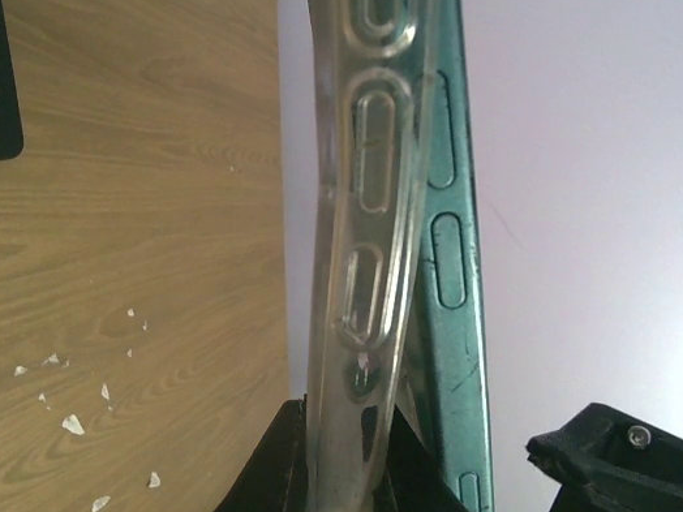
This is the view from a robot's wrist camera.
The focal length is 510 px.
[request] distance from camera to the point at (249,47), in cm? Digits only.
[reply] 60.7
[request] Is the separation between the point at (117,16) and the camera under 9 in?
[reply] no
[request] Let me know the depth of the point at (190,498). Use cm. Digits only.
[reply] 48.9
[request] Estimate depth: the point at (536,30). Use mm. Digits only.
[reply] 673
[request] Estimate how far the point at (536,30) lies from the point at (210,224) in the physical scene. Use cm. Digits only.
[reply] 50.0
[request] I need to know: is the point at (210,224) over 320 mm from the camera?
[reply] yes
